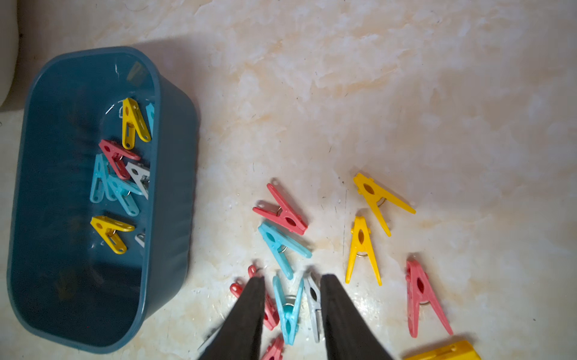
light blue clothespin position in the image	(288, 324)
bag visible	No
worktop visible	Yes
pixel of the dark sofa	Not in frame
